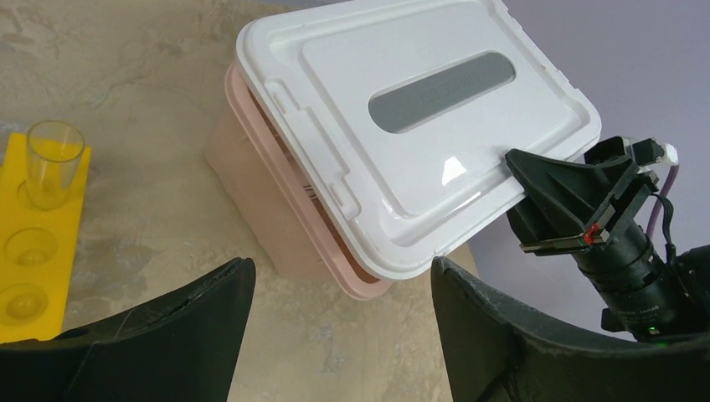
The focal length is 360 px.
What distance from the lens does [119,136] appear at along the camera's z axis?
0.325m

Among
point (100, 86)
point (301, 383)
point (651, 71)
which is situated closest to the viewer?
point (100, 86)

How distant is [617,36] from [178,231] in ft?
1.862

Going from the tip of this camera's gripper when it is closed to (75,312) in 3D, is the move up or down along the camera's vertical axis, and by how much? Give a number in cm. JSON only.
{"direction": "down", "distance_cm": 6.0}

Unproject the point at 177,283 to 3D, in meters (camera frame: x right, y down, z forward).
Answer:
(-0.169, 0.073, 0.330)

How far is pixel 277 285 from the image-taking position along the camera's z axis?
395 mm

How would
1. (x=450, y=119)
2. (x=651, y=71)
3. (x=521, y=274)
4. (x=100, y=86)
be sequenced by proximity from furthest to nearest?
1. (x=521, y=274)
2. (x=651, y=71)
3. (x=100, y=86)
4. (x=450, y=119)

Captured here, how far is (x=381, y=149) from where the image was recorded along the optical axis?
0.253 metres

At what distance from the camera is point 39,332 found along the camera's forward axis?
197 mm

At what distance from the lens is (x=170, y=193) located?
13.51 inches

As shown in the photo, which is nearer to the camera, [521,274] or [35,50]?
[35,50]

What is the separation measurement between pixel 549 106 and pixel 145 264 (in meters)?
0.392

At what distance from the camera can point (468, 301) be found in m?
0.099

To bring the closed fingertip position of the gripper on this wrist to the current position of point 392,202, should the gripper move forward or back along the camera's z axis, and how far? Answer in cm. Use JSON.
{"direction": "forward", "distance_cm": 9.6}

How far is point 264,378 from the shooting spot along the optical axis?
362 mm

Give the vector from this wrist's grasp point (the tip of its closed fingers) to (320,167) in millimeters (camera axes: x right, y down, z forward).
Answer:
(-19, -49, 88)

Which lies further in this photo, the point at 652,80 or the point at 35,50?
the point at 652,80

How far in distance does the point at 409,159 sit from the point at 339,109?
0.060 m

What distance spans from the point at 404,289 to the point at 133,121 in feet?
1.284

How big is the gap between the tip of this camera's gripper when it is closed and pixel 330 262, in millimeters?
128

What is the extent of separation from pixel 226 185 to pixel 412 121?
20.3 cm

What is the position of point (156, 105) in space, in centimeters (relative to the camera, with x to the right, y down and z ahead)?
(-20.2, -9.7, 35.3)

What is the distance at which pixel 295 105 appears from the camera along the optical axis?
243 mm

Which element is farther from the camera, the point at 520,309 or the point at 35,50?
the point at 35,50

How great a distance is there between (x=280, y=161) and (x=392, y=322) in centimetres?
31.9

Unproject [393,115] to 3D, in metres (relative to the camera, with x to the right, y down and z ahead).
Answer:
(0.025, -0.066, 0.266)

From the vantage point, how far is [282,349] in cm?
38.1
